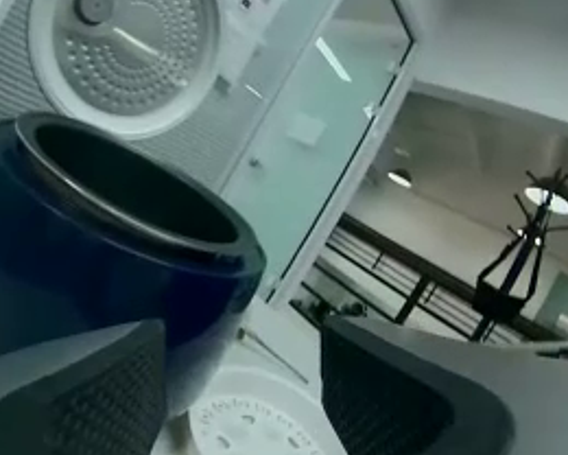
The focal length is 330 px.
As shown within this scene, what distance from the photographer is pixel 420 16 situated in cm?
189.3

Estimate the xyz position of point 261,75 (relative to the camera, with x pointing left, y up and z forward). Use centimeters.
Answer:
(9.0, 64.8, 131.3)

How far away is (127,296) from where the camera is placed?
0.579ft

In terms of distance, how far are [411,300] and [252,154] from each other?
54.14 inches

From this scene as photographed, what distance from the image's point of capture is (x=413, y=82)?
2.180 meters

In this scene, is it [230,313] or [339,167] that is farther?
[339,167]

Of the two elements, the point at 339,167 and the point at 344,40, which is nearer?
the point at 344,40

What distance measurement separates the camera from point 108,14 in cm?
27.9

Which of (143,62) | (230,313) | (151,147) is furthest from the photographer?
(151,147)

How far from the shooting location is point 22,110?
771 millimetres

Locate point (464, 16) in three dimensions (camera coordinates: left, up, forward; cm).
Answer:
(-140.9, 149.6, 202.9)

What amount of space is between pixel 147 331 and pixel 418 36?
2.516 m

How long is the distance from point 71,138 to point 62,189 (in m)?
0.163

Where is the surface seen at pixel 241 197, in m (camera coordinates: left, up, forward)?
(0.222, 0.151, 1.721)

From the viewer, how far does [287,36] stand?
1294 millimetres

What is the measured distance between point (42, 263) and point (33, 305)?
0.087 feet

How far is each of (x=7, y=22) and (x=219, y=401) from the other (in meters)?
1.045

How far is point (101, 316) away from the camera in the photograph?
0.172 metres

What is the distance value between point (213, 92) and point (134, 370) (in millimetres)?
1278

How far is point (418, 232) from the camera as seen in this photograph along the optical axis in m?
5.244

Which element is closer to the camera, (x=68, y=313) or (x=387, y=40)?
(x=68, y=313)

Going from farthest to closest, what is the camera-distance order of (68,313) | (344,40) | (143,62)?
(344,40), (143,62), (68,313)

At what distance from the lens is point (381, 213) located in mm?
5464
